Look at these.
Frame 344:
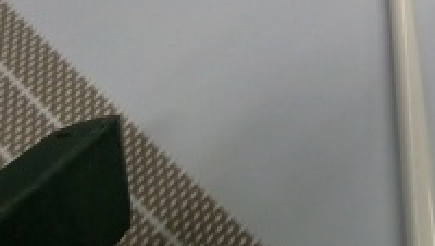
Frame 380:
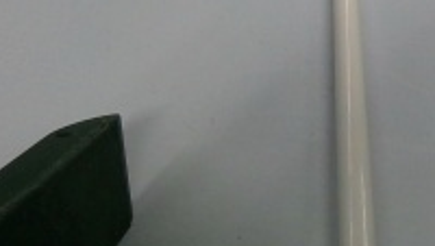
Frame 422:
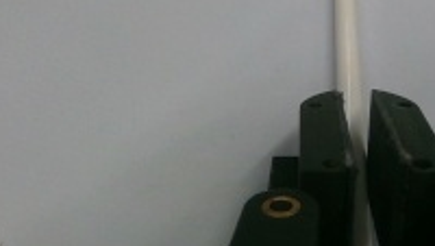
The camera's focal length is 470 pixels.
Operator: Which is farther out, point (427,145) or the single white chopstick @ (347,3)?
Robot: The single white chopstick @ (347,3)
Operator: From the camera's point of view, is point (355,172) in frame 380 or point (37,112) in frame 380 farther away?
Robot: Point (37,112) in frame 380
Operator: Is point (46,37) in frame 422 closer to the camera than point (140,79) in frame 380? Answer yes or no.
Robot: No
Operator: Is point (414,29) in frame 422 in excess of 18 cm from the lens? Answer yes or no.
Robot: No
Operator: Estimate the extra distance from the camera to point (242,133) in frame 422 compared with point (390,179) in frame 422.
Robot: 4.3 cm
